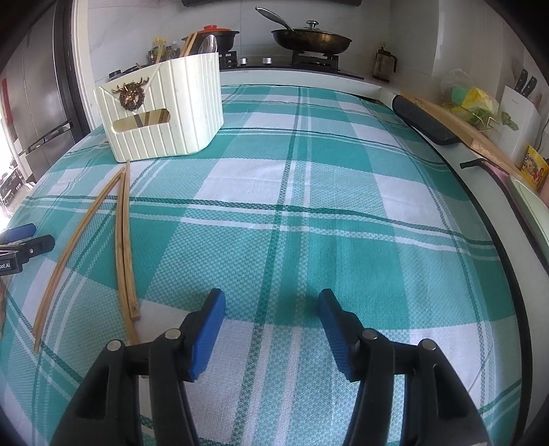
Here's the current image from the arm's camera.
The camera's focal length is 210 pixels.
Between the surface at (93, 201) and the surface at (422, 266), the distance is 35.1 centimeters.
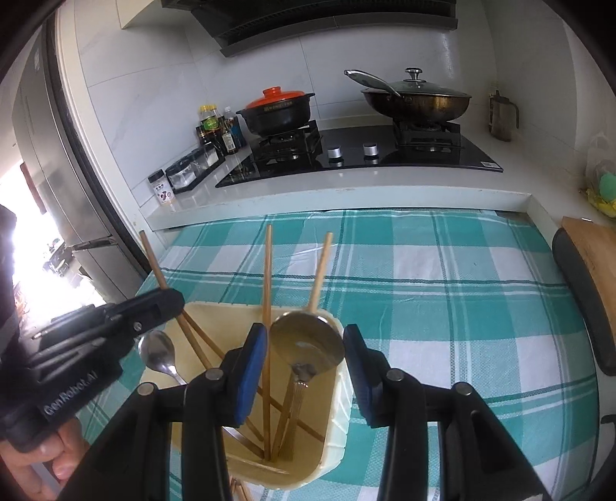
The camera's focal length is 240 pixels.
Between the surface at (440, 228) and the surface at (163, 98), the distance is 97.2 centimeters.
